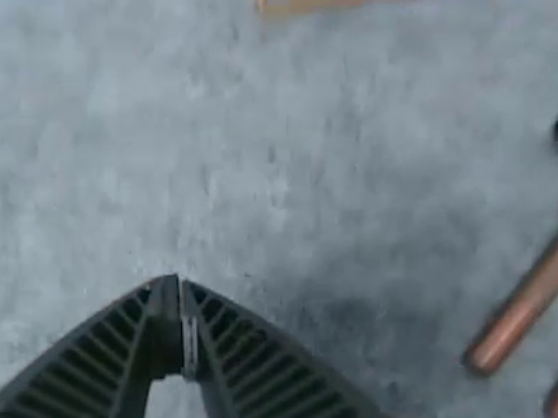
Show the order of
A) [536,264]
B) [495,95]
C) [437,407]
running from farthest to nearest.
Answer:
1. [495,95]
2. [536,264]
3. [437,407]

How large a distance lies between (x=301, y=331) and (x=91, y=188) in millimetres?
91

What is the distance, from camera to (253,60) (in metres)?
0.260

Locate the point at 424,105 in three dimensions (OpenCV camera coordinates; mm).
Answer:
(56, -40, 253)

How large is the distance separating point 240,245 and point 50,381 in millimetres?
127

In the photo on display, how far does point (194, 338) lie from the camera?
0.376 ft

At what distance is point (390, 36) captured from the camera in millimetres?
270

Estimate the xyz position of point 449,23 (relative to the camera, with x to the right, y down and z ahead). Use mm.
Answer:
(72, -78, 275)

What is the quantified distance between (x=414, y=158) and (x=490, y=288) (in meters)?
0.054

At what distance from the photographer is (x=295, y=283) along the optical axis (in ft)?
0.703

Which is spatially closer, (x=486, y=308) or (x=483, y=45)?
(x=486, y=308)

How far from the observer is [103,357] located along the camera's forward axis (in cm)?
10.4

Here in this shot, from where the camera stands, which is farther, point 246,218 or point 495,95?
point 495,95

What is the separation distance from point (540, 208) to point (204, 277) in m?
0.120

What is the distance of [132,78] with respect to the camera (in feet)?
0.830

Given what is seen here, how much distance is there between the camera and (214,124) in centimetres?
24.4

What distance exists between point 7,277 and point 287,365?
14.1 centimetres

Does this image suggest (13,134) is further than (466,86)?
No

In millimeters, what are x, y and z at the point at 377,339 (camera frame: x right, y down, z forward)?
(31, 41, 207)

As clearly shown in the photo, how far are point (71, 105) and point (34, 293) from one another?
0.079m

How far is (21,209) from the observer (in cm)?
22.1

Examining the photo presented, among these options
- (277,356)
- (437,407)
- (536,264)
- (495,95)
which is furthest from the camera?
(495,95)

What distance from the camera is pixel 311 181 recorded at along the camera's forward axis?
0.766 feet
